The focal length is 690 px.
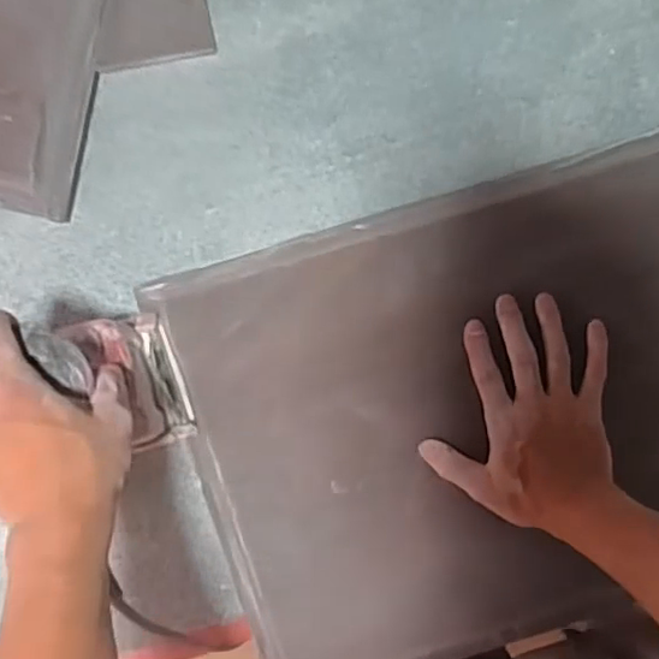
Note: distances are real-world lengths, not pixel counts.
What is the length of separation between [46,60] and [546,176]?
0.391 metres

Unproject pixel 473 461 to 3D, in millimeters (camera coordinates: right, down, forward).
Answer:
(117, 107, 536)

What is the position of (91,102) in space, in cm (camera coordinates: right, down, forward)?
(-17.5, -17.1, 62.3)

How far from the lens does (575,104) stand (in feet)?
1.866

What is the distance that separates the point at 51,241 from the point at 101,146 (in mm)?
86

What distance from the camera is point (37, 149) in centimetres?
60.7

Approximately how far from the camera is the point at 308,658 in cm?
56.2

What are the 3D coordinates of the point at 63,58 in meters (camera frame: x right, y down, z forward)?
(-0.190, -0.198, 0.610)

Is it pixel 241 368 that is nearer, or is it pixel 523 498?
pixel 523 498

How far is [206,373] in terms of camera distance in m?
0.591

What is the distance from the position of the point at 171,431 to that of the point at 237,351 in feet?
0.269

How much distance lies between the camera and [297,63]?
0.606m

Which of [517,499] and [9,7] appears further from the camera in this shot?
[9,7]

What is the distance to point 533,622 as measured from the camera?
0.538 metres

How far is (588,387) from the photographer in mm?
530

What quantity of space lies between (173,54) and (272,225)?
14.9cm

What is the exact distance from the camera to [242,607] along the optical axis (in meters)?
0.584

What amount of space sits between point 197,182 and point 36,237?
13.7 cm

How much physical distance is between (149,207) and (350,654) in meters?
0.404

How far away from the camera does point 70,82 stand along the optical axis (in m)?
0.610

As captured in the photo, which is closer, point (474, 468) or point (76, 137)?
point (474, 468)
